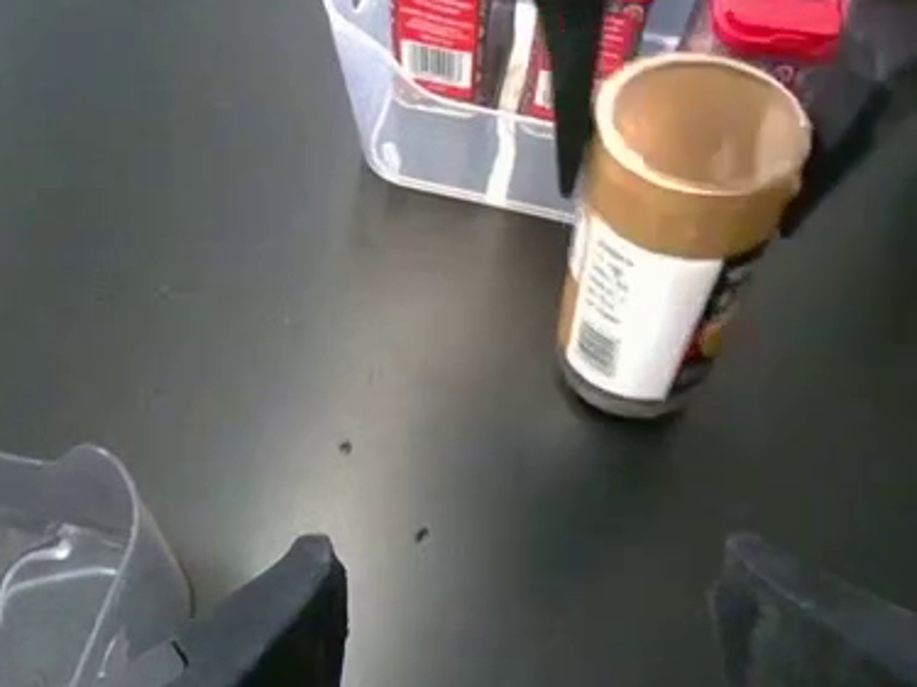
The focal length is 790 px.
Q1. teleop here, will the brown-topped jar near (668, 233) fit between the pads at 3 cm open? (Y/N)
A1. N.

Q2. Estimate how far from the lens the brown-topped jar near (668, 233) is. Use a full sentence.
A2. In this image, the depth of the brown-topped jar near (668, 233) is roughly 209 mm.

